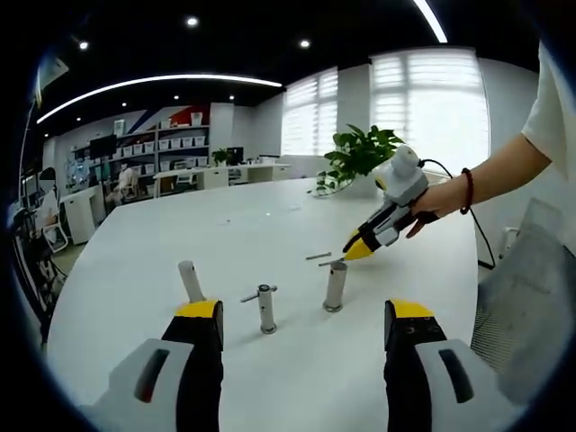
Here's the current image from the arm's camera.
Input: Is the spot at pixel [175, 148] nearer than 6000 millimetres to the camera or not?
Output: yes
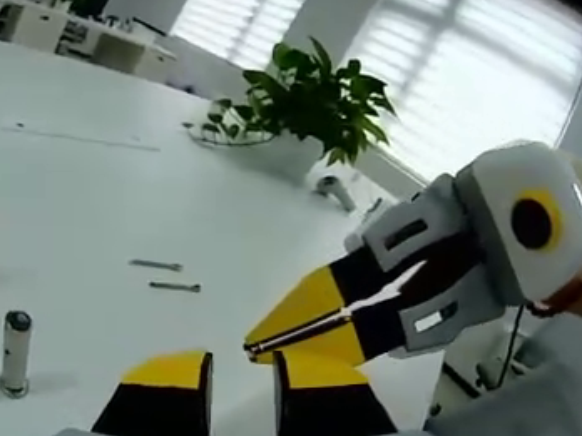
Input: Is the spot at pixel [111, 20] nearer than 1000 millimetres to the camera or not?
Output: no
